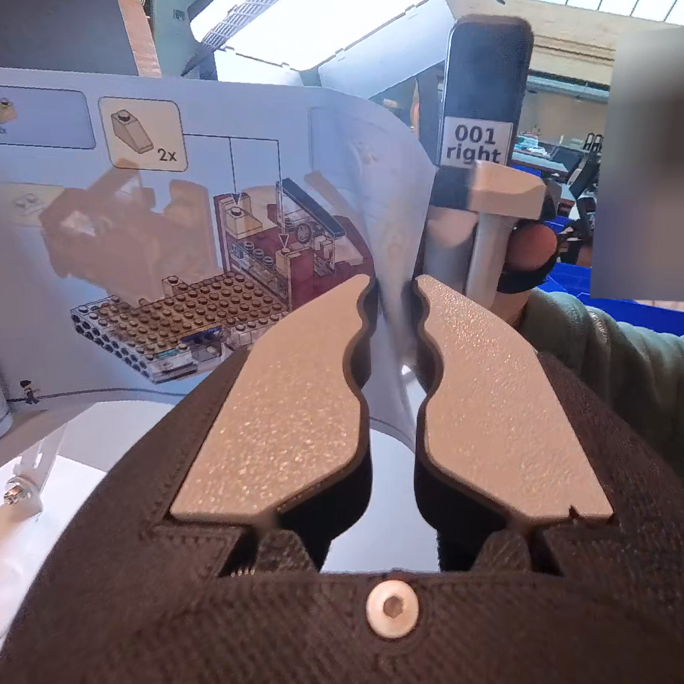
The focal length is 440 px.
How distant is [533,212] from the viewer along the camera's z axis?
0.483 feet

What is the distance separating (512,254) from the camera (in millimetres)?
185

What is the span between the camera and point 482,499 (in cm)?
6.6

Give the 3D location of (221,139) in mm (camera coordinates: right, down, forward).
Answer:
(-35, -63, 136)

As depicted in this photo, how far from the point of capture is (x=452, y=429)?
7.6cm

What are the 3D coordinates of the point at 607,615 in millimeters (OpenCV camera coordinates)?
(31, 31, 48)

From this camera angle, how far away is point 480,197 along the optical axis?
123 mm

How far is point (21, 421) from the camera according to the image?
19.6 centimetres

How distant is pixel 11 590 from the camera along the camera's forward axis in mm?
297

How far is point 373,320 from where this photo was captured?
0.411ft

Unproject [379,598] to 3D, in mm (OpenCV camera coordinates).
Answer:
(5, 30, 54)

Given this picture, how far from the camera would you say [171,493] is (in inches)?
2.84
